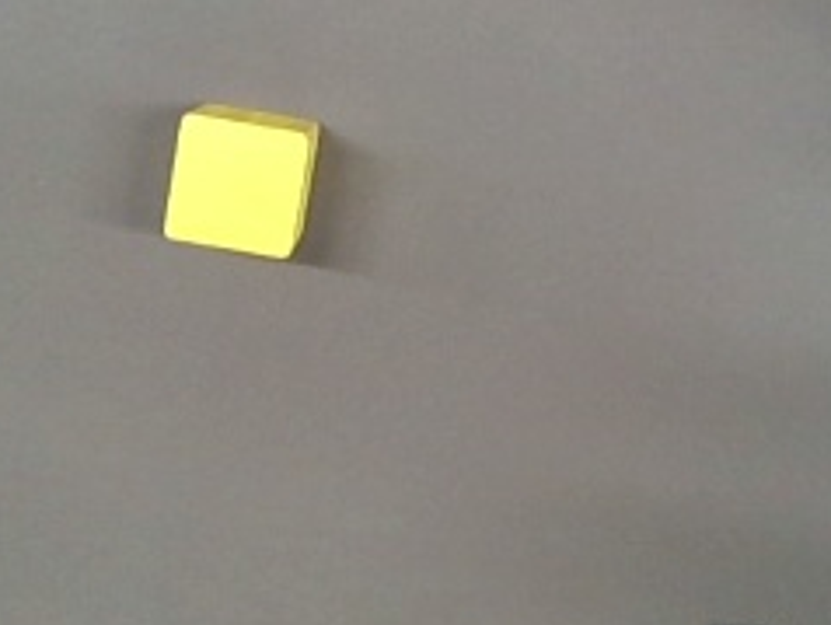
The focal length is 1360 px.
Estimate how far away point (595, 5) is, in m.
0.552
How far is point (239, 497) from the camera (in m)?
0.583
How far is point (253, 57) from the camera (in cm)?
55.8
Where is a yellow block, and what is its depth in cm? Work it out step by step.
Location: (242, 179)
Edge pixels: (229, 251), (252, 113)
Apparent size = √((252 - 229)² + (251 - 113)²) = 140 px
Physical size ≈ 5.4 cm
Distance from the camera = focal length · physical size / apparent size = 1360 · 5.4 / 140 = 52.5 cm
